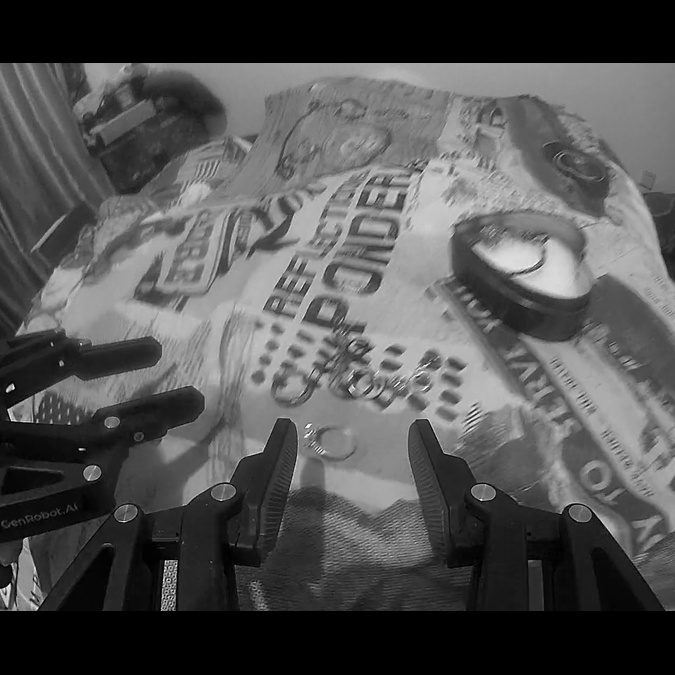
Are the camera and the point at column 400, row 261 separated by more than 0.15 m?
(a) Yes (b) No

a

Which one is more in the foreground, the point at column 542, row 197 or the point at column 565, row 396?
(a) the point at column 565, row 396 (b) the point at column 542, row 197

a

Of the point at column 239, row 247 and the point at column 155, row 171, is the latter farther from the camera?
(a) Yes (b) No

a

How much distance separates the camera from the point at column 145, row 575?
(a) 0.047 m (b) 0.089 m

a

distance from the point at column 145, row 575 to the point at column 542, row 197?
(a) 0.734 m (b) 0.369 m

b

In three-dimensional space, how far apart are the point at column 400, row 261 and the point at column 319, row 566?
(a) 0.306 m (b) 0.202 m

b

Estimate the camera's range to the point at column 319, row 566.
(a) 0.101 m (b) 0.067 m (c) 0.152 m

a

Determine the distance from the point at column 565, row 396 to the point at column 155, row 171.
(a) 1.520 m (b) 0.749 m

a

